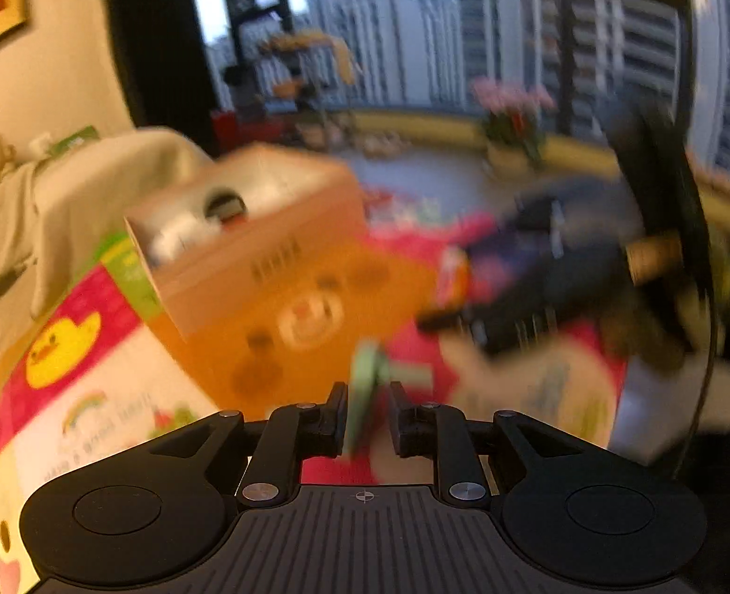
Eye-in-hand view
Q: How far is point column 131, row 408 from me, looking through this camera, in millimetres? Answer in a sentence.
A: Point column 131, row 408 is at a depth of 210 mm.
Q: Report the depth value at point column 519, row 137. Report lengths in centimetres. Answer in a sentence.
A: In camera coordinates, point column 519, row 137 has a depth of 142.2 cm.
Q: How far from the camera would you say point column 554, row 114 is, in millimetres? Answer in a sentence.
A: Point column 554, row 114 is at a depth of 1531 mm.
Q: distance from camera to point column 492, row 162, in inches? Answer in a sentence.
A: The camera is separated from point column 492, row 162 by 63.0 in.
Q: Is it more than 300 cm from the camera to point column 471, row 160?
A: No.
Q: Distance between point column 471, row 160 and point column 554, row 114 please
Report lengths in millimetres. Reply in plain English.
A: Straight-line distance, point column 471, row 160 to point column 554, row 114: 567 mm.
